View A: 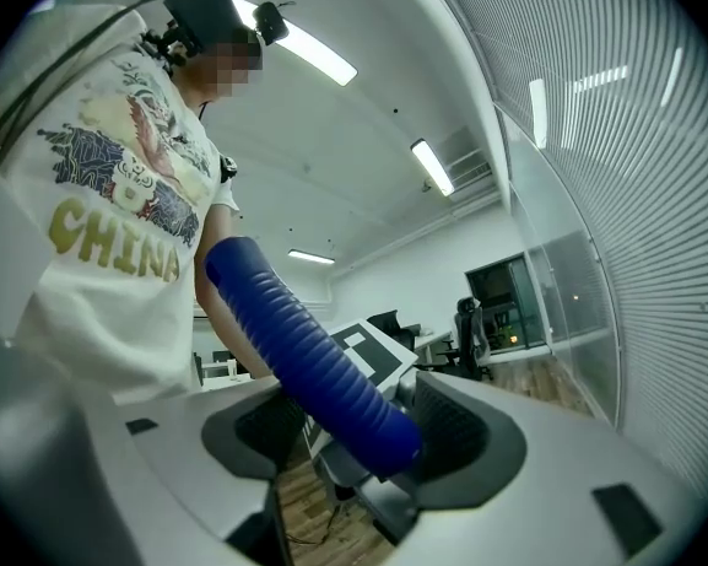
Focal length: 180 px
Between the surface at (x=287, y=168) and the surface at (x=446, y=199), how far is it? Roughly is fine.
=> 11 ft
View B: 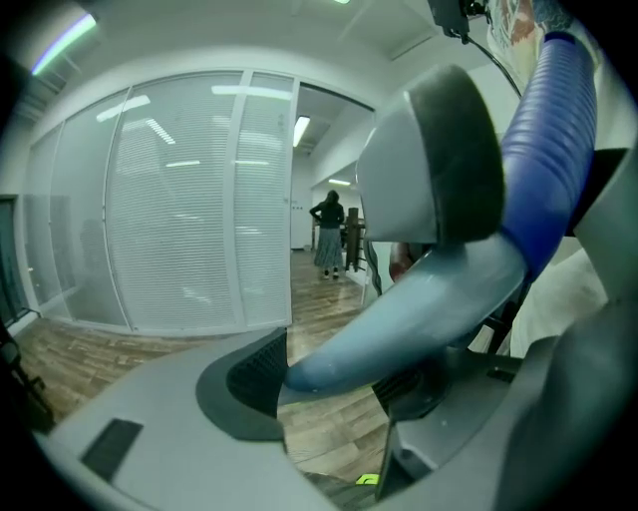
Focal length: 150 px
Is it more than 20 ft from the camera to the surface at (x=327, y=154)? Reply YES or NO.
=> NO
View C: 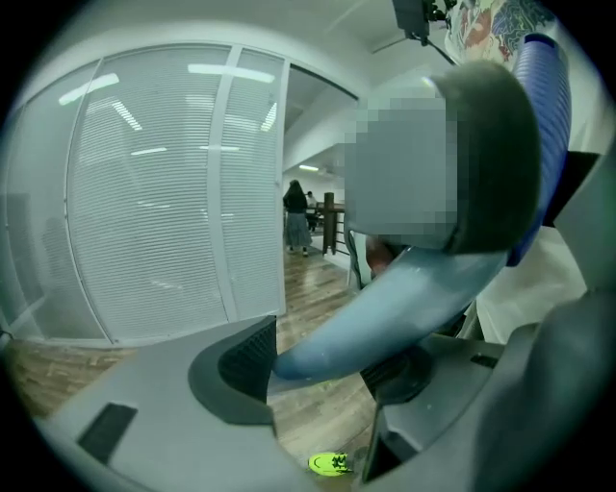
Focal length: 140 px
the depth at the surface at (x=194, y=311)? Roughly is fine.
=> 3 ft
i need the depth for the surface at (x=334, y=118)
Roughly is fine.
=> 8 ft
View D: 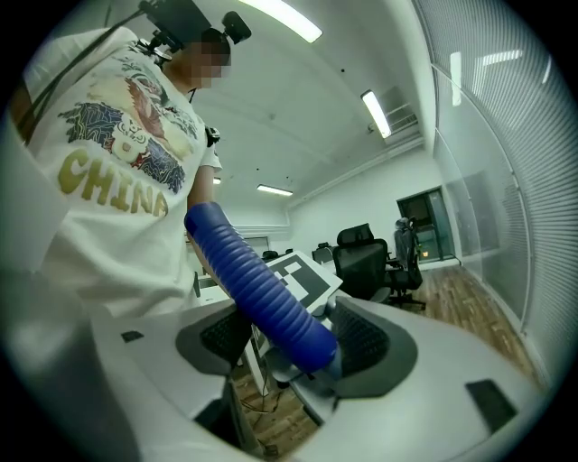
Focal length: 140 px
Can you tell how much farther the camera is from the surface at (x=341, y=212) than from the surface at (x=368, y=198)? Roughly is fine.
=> 2 ft
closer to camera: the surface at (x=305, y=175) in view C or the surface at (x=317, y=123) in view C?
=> The surface at (x=317, y=123) in view C
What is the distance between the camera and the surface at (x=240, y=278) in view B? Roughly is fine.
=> 4 ft
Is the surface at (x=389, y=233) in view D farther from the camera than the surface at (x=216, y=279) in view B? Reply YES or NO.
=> YES
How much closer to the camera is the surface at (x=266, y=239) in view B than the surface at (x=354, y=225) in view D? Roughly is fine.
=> 9 ft
